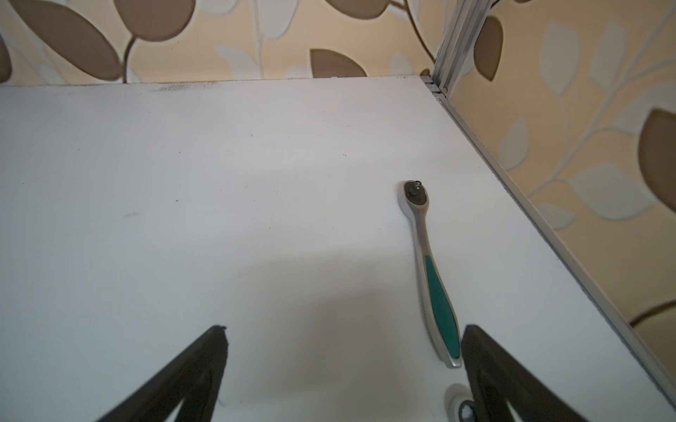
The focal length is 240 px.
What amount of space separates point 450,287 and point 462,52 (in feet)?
1.340

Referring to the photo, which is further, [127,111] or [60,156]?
[127,111]

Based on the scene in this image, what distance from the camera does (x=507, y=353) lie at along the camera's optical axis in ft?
0.266

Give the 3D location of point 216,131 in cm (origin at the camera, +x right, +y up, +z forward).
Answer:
(-17.3, 9.9, 32.9)

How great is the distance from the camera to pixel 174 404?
0.069m

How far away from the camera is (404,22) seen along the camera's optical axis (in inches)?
16.30

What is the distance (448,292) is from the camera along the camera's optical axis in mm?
217

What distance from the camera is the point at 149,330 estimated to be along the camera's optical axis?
18.3 centimetres

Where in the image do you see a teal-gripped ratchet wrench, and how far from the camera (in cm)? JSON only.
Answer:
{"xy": [428, 263], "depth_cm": 22.2}

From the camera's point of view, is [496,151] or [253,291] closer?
[253,291]

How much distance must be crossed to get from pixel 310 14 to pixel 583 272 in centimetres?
49.5

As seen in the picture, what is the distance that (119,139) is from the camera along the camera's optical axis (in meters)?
0.307

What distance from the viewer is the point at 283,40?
39.7 centimetres

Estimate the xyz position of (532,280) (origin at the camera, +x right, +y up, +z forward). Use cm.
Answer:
(19.6, -7.0, 24.2)

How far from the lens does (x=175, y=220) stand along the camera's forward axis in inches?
9.39

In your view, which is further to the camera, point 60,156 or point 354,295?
point 60,156

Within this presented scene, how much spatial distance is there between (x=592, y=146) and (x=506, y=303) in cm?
20.2

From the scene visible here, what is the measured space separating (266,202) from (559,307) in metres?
0.309
